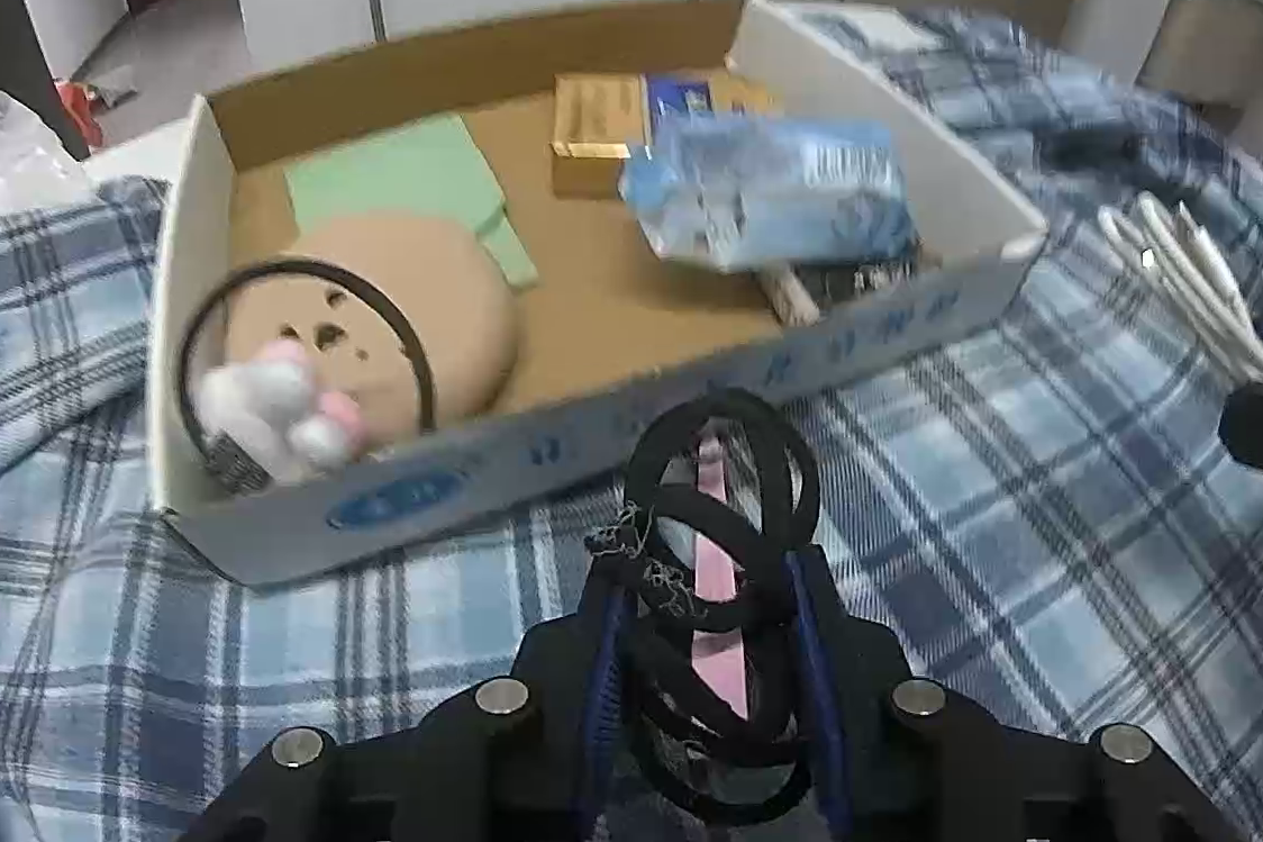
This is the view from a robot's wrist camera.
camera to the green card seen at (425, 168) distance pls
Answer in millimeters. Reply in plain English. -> Looks like 218 millimetres.
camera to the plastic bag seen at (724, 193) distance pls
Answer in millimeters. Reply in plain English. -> Looks like 181 millimetres.
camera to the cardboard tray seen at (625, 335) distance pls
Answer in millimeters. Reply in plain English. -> Looks like 194 millimetres.
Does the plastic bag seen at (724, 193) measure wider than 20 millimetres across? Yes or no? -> yes
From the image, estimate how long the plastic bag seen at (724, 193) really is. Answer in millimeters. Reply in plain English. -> Roughly 75 millimetres.
